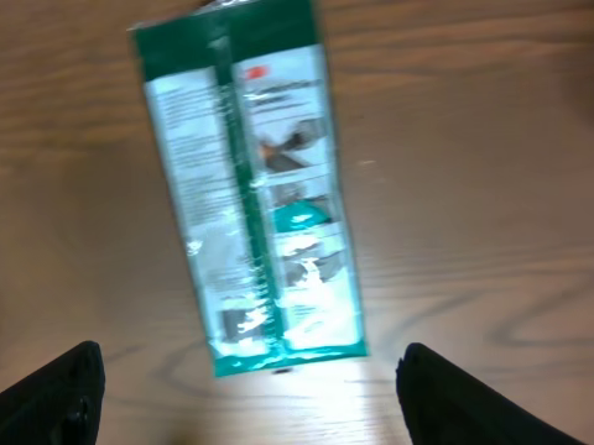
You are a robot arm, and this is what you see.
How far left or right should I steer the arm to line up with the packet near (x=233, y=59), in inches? 0.4 in to the left, approximately.
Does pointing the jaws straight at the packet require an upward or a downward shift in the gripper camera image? The answer is up.
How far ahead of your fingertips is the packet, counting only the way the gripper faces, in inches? It's 9.8 in.
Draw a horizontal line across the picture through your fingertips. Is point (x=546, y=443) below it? Yes.
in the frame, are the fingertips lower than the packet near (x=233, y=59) Yes.
